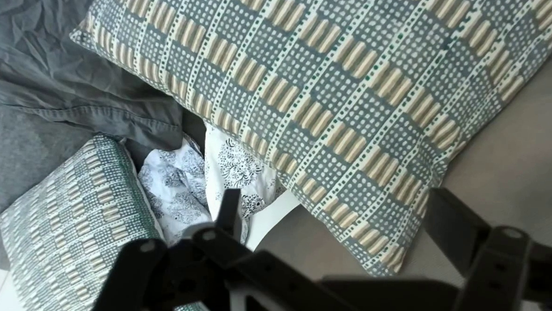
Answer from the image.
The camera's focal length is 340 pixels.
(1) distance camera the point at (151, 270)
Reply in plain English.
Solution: Roughly 0.095 m from the viewpoint.
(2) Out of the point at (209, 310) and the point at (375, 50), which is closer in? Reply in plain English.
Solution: It looks like the point at (209, 310) is nearer.
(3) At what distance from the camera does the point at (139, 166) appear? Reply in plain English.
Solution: I'd say 0.798 m.
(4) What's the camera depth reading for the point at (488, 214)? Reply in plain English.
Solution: Around 0.327 m.
